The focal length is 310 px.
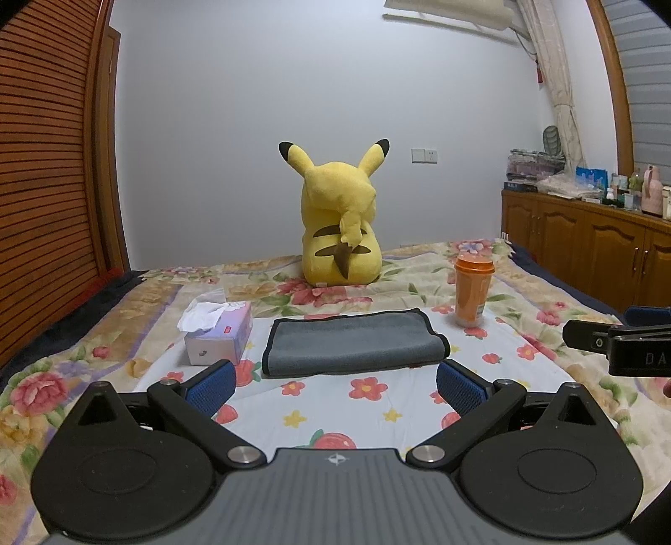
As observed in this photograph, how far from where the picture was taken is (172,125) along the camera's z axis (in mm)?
1487

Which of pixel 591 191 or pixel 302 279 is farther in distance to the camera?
pixel 591 191

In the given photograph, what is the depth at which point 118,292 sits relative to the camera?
0.75 metres

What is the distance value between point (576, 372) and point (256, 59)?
200.9 centimetres

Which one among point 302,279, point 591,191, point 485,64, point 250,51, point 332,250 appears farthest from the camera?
point 485,64

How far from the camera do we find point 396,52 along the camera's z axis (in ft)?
4.87

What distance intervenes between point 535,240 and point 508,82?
1.14m

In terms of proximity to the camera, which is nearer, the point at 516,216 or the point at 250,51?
the point at 250,51

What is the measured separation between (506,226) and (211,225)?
1902 mm

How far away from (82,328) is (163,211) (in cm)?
135.0

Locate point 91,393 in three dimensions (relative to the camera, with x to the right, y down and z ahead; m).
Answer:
(-0.078, 0.032, 0.071)

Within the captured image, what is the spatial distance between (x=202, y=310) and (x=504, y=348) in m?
0.54

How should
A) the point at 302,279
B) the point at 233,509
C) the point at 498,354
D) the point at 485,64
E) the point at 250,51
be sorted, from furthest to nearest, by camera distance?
the point at 485,64, the point at 250,51, the point at 302,279, the point at 498,354, the point at 233,509

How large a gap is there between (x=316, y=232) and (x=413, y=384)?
1.835ft

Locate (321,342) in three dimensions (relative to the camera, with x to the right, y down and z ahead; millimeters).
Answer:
(-30, 87, 522)

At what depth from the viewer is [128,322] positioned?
61.7cm

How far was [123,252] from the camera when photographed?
5.330ft

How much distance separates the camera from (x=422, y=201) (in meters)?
1.84

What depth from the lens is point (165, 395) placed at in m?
0.08

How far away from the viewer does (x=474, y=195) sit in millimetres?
1850

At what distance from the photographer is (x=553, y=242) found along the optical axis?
1.42 m

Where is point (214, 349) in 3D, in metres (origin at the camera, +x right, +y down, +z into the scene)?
(-0.200, 0.095, 0.470)

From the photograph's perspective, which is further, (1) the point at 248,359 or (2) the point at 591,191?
(2) the point at 591,191
